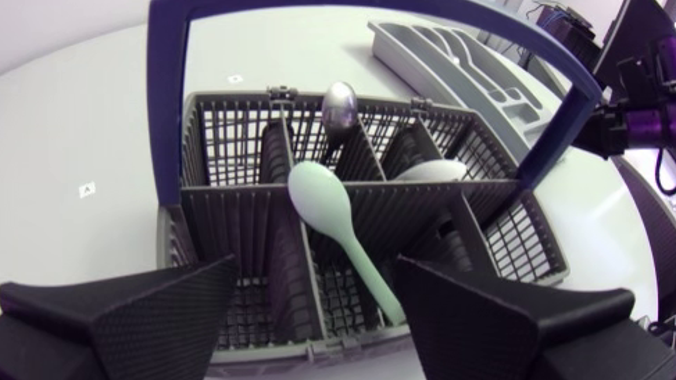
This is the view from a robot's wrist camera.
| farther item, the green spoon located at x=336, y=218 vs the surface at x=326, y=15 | surface at x=326, y=15 |
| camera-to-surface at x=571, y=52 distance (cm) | 93 |
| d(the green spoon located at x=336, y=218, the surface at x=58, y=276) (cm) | 23 |
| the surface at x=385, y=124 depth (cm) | 22 |
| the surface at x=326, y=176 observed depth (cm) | 15 |
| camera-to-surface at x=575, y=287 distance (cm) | 30 |
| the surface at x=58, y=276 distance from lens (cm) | 17 |
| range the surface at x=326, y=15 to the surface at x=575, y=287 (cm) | 66 |
